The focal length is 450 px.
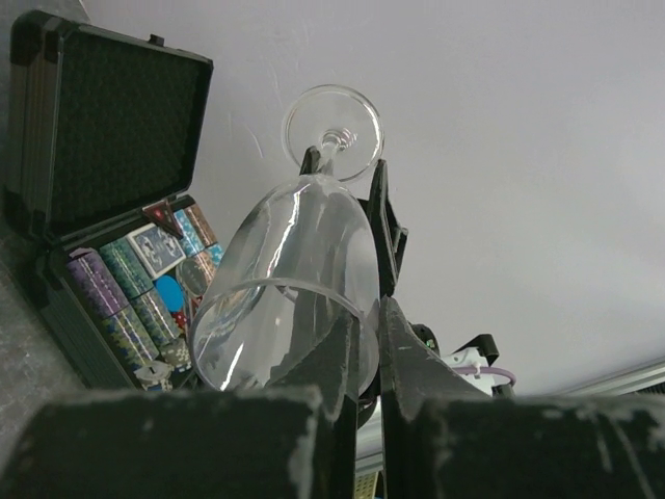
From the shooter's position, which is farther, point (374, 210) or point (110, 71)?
point (110, 71)

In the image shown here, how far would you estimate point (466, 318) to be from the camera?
0.826 meters

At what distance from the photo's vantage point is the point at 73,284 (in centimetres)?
48.1

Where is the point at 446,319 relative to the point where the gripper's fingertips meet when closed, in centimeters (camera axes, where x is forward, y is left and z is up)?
(68.5, -20.3, -11.4)

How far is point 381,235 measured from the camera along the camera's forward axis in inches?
9.98

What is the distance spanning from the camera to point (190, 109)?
2.339 ft

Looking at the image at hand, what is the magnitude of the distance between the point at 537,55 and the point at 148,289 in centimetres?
68.7

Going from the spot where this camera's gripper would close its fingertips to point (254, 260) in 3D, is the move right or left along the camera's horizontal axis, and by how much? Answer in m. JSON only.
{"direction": "left", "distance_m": 0.037}

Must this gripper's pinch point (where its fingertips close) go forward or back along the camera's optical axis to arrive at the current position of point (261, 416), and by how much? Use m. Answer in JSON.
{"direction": "back", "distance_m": 0.115}

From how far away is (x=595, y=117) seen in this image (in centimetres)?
71.2

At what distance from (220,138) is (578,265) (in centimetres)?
68.9

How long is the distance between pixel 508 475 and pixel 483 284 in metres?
0.824

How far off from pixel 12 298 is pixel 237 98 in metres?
0.493

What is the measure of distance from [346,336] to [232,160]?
782mm

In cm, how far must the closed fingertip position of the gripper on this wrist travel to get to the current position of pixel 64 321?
44.5

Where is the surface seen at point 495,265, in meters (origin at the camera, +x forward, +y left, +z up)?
(0.796, -0.299, -0.030)

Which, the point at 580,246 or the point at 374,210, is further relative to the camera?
the point at 580,246

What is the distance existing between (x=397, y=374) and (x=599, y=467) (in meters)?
0.057

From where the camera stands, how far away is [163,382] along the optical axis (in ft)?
1.759

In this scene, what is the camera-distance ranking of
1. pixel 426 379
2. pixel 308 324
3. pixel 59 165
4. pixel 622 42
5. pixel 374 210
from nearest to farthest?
pixel 426 379, pixel 308 324, pixel 374 210, pixel 59 165, pixel 622 42

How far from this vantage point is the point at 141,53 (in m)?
0.535

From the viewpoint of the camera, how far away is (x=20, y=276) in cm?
48.9

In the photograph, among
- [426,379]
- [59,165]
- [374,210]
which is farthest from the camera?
[59,165]

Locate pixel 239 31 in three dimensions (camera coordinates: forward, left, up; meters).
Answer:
(0.798, 0.159, 0.378)

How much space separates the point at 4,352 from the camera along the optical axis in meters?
0.449

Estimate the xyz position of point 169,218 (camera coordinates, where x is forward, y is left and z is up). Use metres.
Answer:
(0.660, 0.226, 0.043)
